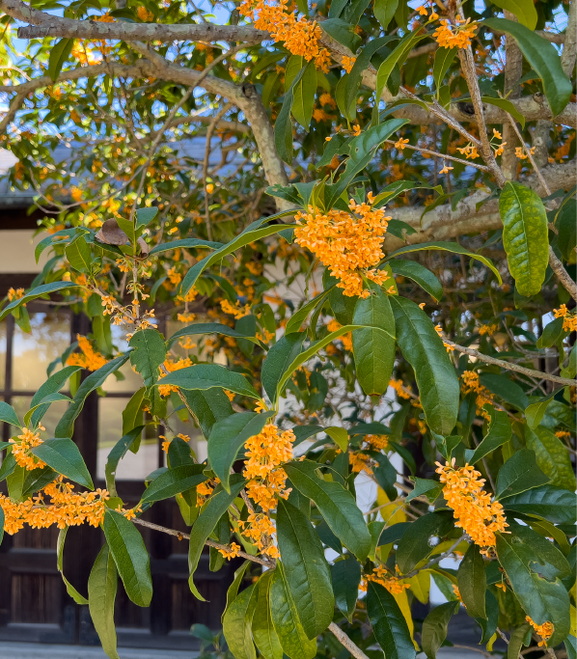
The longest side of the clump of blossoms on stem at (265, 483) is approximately 90 mm.
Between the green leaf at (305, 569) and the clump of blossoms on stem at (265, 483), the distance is 66 mm.
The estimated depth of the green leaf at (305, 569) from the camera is 607 mm.
